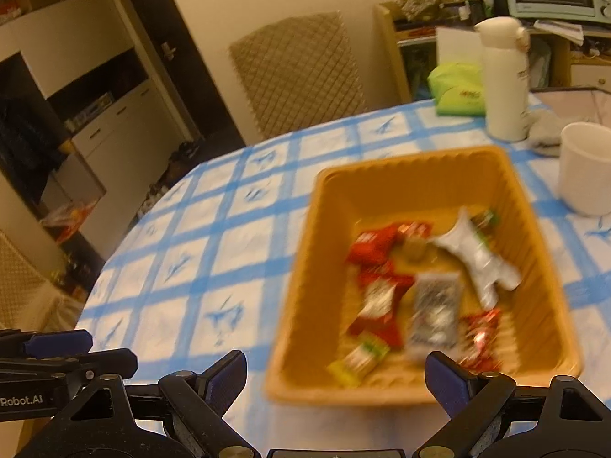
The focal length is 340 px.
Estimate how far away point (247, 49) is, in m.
1.002
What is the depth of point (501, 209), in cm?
31.2
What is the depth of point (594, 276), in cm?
26.6
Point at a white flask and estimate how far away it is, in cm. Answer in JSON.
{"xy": [505, 39], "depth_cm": 32.6}
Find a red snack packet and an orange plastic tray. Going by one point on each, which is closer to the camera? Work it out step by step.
Red snack packet: pixel (371, 248), depth ≈ 33.7 cm
Orange plastic tray: pixel (355, 198), depth ≈ 39.6 cm
Comparison: 33.7 < 39.6
Answer: red snack packet
